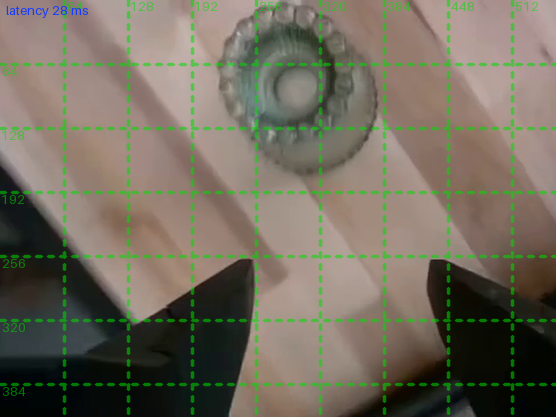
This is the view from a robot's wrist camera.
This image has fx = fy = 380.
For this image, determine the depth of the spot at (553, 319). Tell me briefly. It's about 2.5 inches away.
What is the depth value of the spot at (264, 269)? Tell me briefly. It's roughly 8.5 inches from the lens.
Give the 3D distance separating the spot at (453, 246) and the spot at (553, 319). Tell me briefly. 5.4 inches
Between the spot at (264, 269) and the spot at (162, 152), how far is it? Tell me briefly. Best guess: 3.4 inches.
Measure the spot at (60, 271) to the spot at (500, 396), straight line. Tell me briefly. Approximately 9.4 inches.
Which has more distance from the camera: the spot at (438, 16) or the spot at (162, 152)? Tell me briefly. That's the spot at (162, 152).
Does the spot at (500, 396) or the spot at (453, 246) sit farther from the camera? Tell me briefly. Farther: the spot at (453, 246)
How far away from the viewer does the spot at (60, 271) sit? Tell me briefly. It's about 9.2 inches away.
